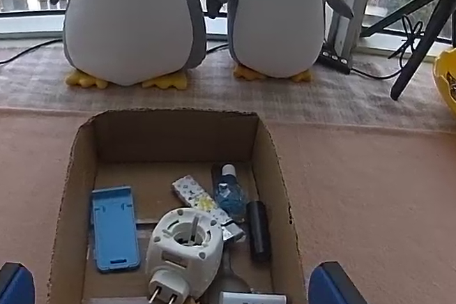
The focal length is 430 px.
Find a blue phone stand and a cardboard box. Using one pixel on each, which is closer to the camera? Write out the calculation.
Blue phone stand: pixel (114, 228), depth ≈ 36.6 cm
Cardboard box: pixel (68, 247), depth ≈ 31.7 cm
Compare the depths: 31.7 < 36.6
Closer to the camera: cardboard box
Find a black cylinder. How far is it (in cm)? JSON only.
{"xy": [258, 230], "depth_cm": 35.3}
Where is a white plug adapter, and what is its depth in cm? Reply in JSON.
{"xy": [183, 251], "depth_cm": 29.8}
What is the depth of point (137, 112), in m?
0.396
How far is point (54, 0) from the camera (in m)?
0.504
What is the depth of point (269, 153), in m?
0.365
